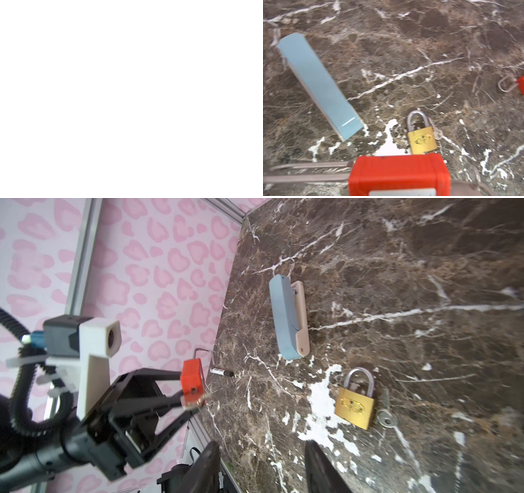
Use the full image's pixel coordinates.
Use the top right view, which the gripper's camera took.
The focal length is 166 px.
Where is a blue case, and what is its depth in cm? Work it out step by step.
Position in the image: (320, 87)
Opposite edges: (308, 93), (331, 77)
Size in pixels = sqrt((331 - 308)**2 + (93 - 77)**2) = 28 px
Physical size ~ 3.6 cm
Distance = focal length * physical size / size in pixels = 166 * 3.6 / 28 = 21.3 cm
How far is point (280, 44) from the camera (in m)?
0.210
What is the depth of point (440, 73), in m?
0.346
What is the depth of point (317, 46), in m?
0.288
